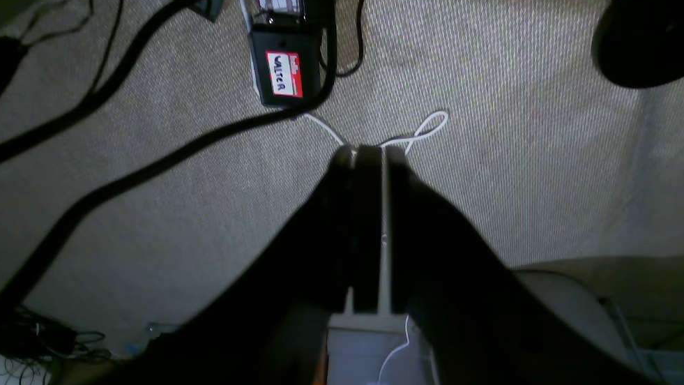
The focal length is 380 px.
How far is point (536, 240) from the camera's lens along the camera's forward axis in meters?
0.973

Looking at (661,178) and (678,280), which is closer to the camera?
(661,178)

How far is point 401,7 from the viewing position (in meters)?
0.609

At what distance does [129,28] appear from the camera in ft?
2.290

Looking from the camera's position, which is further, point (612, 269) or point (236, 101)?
point (612, 269)

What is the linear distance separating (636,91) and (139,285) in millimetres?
1426

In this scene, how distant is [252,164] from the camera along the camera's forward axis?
0.880 meters

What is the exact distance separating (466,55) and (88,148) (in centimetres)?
81.6

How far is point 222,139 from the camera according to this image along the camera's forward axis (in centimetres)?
84.3

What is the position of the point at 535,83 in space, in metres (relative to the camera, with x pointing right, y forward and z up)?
(0.352, 0.671, 0.198)

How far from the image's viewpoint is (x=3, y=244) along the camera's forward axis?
3.831ft

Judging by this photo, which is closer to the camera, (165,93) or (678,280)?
(165,93)

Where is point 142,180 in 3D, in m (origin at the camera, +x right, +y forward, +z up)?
(-0.465, 0.948, 0.027)

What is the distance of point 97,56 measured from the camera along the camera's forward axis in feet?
2.425

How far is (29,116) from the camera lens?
0.846 meters

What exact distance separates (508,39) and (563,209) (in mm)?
474

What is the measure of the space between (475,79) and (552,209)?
1.385 feet
